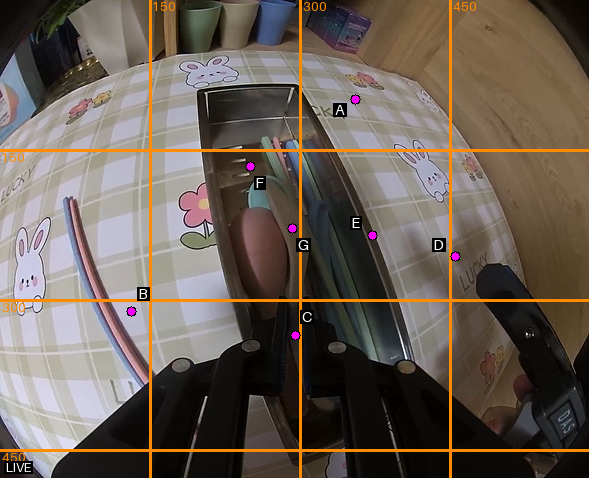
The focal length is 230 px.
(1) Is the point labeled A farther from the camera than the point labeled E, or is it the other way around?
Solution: The point labeled A.
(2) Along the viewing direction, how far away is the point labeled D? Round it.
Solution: 21 cm.
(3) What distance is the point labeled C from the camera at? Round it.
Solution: 12 cm.
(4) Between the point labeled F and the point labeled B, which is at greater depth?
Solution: The point labeled F.
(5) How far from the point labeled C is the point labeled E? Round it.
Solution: 8 cm.
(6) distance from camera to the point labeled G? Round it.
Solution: 14 cm.
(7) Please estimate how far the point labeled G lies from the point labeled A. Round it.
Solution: 25 cm.
